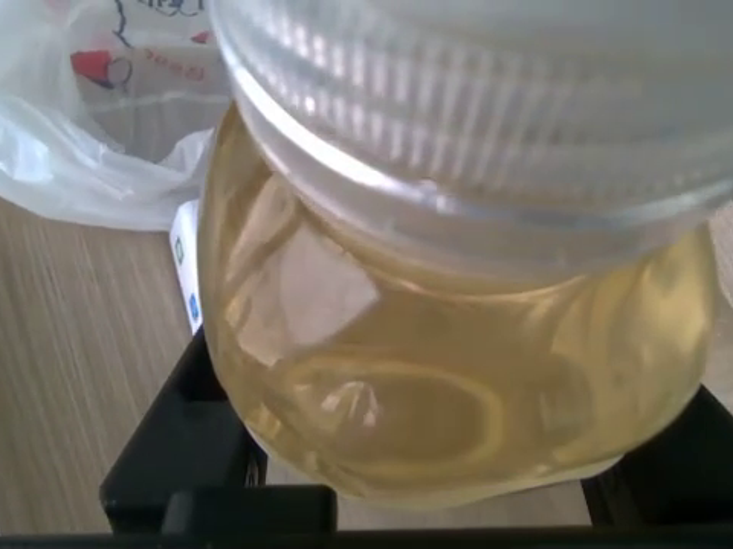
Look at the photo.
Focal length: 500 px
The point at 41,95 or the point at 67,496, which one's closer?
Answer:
the point at 67,496
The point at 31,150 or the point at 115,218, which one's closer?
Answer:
the point at 31,150
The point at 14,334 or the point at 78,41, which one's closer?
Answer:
the point at 14,334
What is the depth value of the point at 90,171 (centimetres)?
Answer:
29.5 cm
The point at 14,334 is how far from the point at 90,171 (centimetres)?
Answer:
11.6 cm
